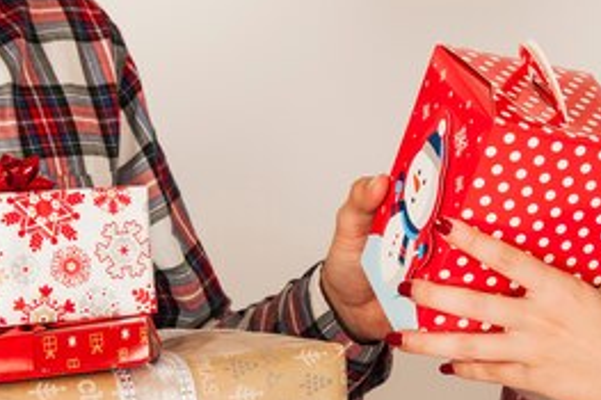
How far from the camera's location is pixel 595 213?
3.98 feet

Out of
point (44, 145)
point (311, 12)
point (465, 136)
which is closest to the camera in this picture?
point (465, 136)

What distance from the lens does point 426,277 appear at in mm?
1237

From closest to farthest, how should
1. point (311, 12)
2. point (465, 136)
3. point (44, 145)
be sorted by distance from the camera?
point (465, 136)
point (44, 145)
point (311, 12)

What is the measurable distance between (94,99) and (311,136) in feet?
2.67

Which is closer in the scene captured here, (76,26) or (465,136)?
(465,136)

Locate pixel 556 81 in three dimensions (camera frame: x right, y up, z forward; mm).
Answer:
(207, 96, 1232)

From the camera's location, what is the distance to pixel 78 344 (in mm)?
1167

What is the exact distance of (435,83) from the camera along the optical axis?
130 cm

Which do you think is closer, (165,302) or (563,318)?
(563,318)

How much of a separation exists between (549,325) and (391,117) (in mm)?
1240

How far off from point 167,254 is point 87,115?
180mm

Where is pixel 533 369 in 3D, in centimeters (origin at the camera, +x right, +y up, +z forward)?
(19, -14, 126)

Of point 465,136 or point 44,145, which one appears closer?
point 465,136

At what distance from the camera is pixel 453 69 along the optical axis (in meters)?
1.27

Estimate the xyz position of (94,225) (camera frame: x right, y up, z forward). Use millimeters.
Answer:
(-163, -20, 1234)

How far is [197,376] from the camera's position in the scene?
1.19 meters

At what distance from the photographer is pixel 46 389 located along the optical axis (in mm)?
1149

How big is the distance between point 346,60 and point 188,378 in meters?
1.31

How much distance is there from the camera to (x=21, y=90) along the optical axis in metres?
1.61

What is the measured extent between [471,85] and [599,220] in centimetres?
15

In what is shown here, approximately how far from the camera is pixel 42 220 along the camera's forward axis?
1.22 metres

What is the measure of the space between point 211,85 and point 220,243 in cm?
25
